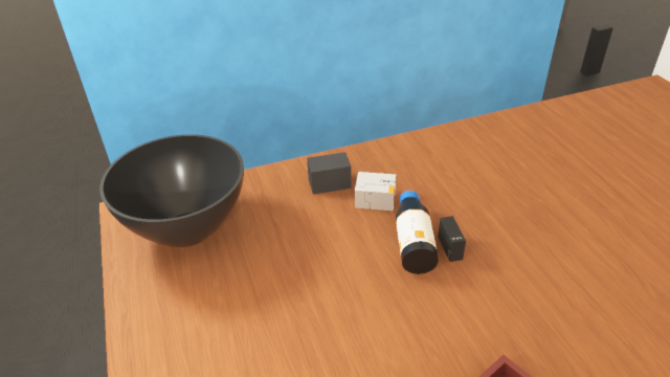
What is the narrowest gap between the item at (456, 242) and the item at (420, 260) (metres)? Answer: 0.012
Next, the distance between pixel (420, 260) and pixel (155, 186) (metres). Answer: 0.425
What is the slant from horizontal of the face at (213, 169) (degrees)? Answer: 62
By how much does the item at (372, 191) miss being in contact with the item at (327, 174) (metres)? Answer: 0.012
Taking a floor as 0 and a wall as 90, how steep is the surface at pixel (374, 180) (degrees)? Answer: 0
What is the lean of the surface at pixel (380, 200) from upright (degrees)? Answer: 0
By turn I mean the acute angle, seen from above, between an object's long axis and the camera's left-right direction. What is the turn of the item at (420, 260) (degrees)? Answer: 90
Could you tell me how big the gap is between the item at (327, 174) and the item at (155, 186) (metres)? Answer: 0.117
